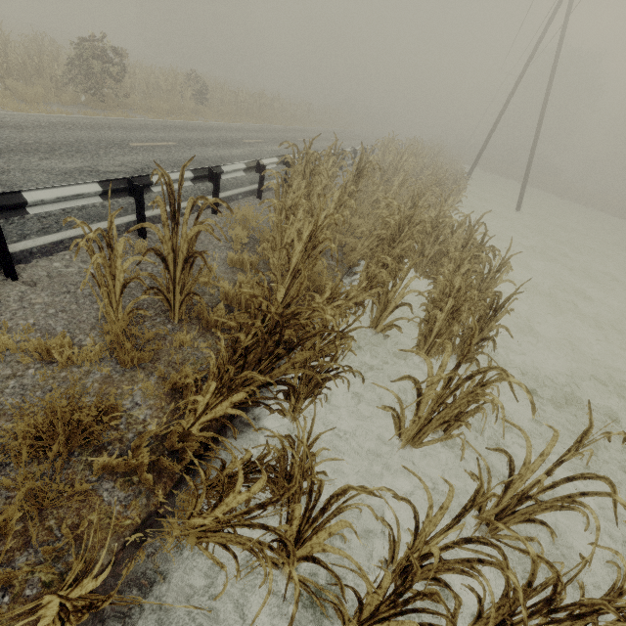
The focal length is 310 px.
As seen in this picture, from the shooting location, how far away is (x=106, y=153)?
7.92m

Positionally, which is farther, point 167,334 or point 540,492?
point 167,334

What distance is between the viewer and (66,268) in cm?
435

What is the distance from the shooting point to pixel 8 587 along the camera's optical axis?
6.30 feet

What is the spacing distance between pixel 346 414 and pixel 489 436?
2163 mm

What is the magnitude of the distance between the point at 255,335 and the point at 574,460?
505 centimetres

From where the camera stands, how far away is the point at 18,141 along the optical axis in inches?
278

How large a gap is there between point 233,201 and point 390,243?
168 inches

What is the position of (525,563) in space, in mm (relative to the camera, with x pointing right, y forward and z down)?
(2192, 3225, 2585)

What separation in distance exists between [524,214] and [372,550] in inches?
1059

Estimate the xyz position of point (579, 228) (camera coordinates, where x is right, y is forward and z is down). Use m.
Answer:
(20.48, 24.05, -6.50)

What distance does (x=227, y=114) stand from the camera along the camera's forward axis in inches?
811

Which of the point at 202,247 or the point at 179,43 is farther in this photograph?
the point at 179,43

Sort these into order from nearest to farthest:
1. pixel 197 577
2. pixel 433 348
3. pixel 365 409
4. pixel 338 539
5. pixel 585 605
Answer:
pixel 585 605 < pixel 197 577 < pixel 338 539 < pixel 365 409 < pixel 433 348

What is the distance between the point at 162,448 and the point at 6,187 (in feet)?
18.5

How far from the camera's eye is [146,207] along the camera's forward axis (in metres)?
6.18

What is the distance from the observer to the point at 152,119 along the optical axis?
1330cm

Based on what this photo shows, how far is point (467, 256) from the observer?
5738mm

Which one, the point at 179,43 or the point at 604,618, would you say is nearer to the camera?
the point at 604,618

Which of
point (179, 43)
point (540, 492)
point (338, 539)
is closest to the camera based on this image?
point (540, 492)
